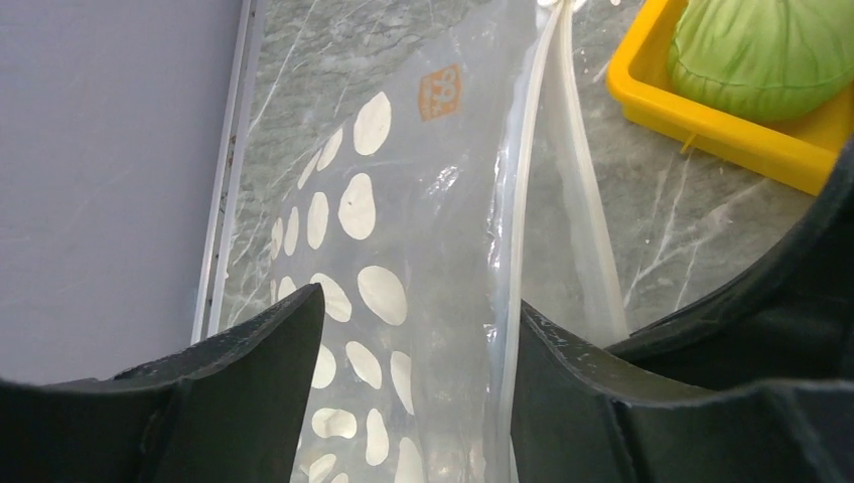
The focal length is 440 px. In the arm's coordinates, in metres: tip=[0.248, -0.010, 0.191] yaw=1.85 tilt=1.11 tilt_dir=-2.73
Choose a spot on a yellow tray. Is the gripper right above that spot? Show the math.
Yellow tray: pixel (787, 150)
Spot straight below the gripper: (482, 317)
Error right in the image ~ 0.174 m
Error up in the image ~ 0.083 m
Image right, in the arm's axes = (cos(yaw), sin(yaw)) = (cos(1.85), sin(1.85)) = (-0.276, 0.961)
Image up, in the arm's axes = (-sin(yaw), cos(yaw)) = (-0.961, -0.276)
Move = error right * image right + error up * image up = 0.174 * (-0.276, 0.961) + 0.083 * (-0.961, -0.276) = (-0.128, 0.144) m
New position = tip + move = (0.248, -0.010) + (-0.128, 0.144) = (0.120, 0.134) m
Distance to move = sqrt((-0.128)**2 + 0.144**2) = 0.193 m
Lined up (within 0.02 m)? 0.193 >= 0.02, so no
